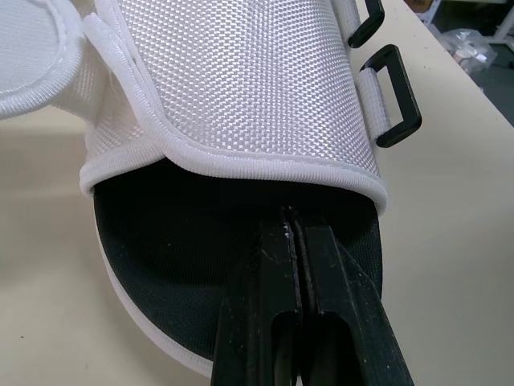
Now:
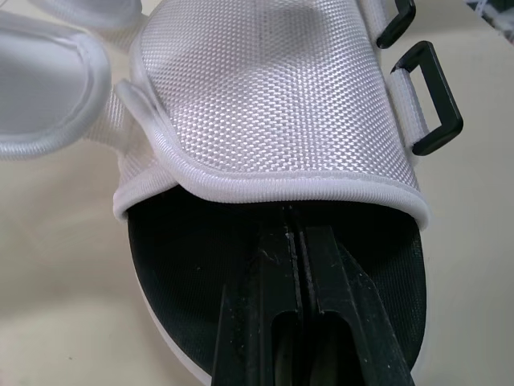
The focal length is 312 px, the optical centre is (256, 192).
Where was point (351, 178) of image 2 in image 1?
[321, 163]
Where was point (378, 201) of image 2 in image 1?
[341, 187]
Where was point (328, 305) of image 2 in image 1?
on the gripper
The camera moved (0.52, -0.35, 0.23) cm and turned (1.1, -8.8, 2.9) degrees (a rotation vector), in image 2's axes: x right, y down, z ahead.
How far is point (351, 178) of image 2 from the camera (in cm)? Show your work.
Match in image 1: (321, 163)
Lens distortion: small
With the camera's turn undone = (321, 163) rotated by (-1.1, 8.8, -2.9) degrees = (371, 163)
Parallax in x = 371 - 351 = 20 px
Pixels from centre = 371 - 256 = 115 px
Depth = (focal length * move right - pixels from centre * move ahead) / parallax = (312 * 0.52 - 115 * 0.23) / 20 = (162.24 - 26.45) / 20 = 135.79 / 20 = 6.8 cm
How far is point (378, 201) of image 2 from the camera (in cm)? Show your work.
Match in image 1: (341, 187)
Lens distortion: small
With the camera's turn undone = (341, 187) rotated by (-1.1, 8.8, -2.9) degrees = (395, 187)
Parallax in x = 395 - 378 = 17 px
Pixels from centre = 395 - 256 = 139 px
Depth = (focal length * move right - pixels from centre * move ahead) / parallax = (312 * 0.52 - 139 * 0.23) / 17 = (162.24 - 31.97) / 17 = 130.27 / 17 = 7.7 cm
